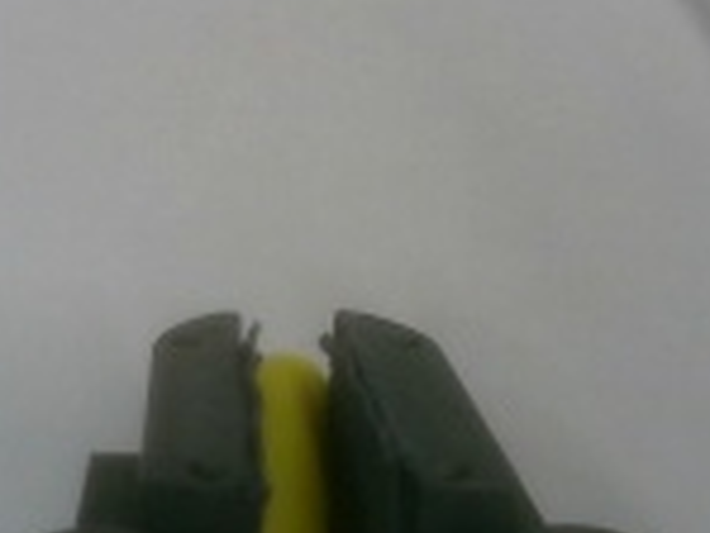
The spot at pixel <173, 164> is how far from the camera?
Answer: About 144 mm.
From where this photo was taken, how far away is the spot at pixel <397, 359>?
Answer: Maybe 97 mm.
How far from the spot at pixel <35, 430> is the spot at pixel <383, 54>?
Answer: 72 mm or so.
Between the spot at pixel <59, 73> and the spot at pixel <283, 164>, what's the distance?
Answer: Approximately 35 mm.
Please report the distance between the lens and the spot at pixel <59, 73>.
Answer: Approximately 146 mm.
